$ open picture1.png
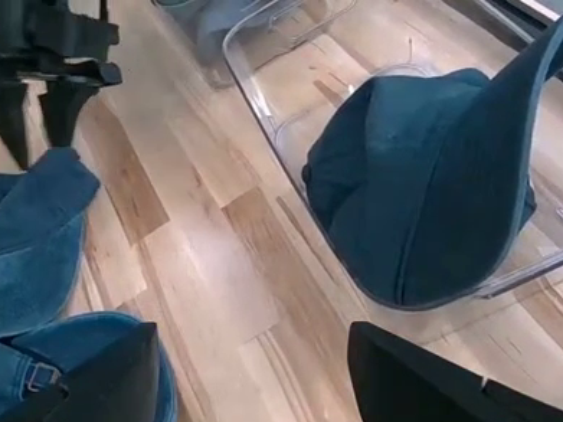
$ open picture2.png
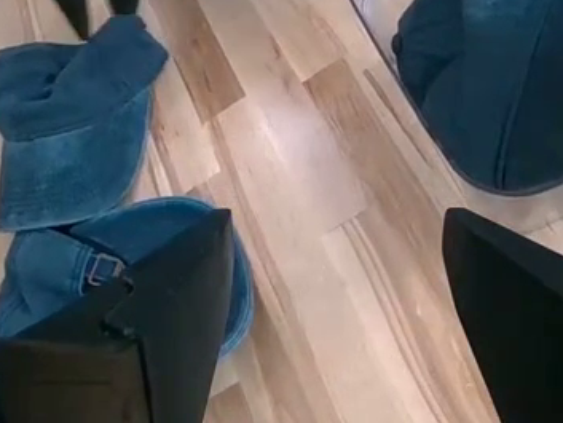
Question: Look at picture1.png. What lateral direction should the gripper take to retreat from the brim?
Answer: Right

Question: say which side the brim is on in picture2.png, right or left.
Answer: Left

